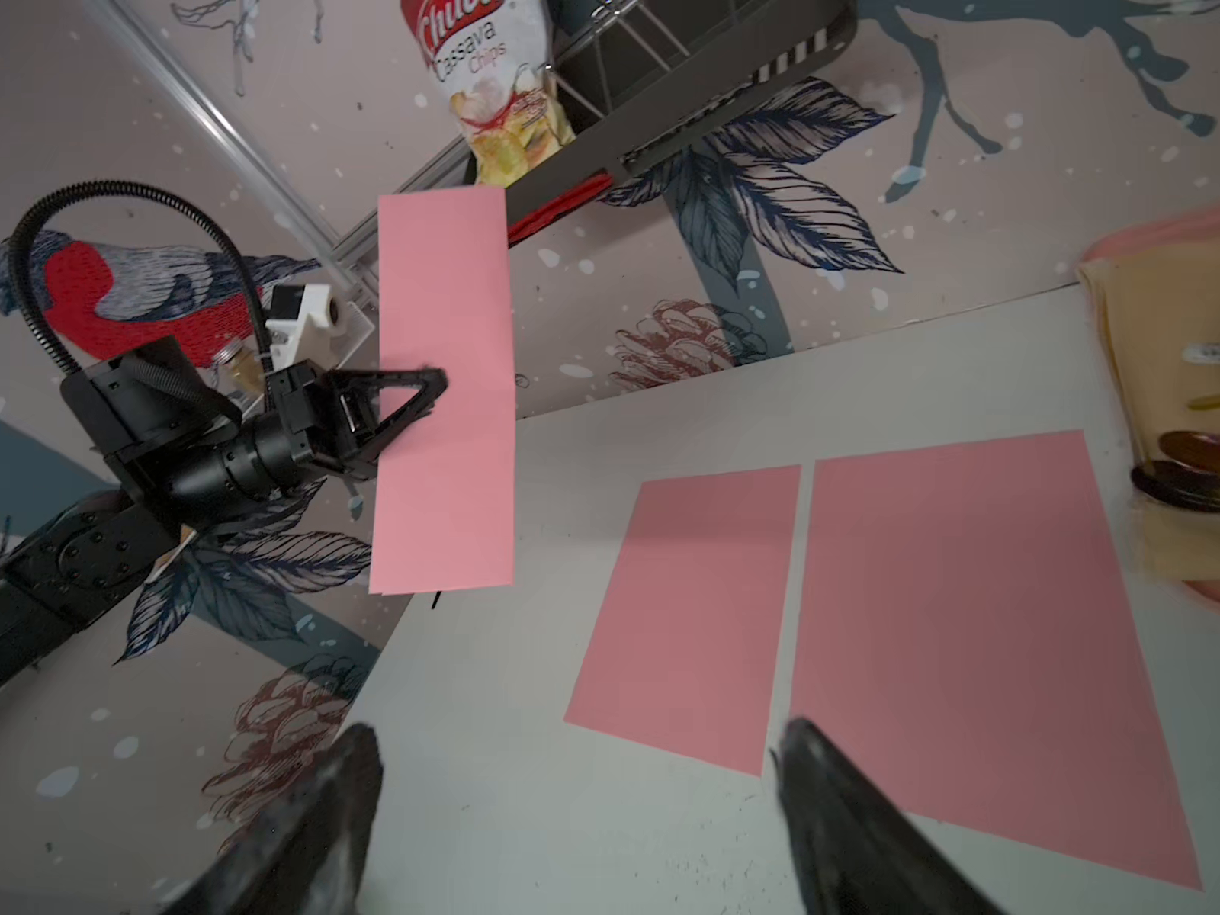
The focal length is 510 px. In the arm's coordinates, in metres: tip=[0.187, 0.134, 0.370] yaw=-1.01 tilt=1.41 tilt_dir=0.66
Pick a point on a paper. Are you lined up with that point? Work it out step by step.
Paper: pixel (446, 471)
Going straight down, the gripper lands: below the picture
Gap right in the picture: about -0.146 m
Gap up in the picture: about 0.230 m
Picture right, in the arm's axes = (cos(yaw), sin(yaw)) = (cos(-1.01), sin(-1.01)) = (0.532, -0.847)
Picture up, in the arm's axes = (-sin(yaw), cos(yaw)) = (0.847, 0.532)
Move = gap right * picture right + gap up * picture up = -0.146 * (0.532, -0.847) + 0.230 * (0.847, 0.532) = (0.117, 0.246) m
New position = tip + move = (0.187, 0.134) + (0.117, 0.246) = (0.304, 0.380) m
Distance to move = sqrt(0.117^2 + 0.246^2) = 0.272 m
Lined up (within 0.02 m)? 0.272 >= 0.02, so no
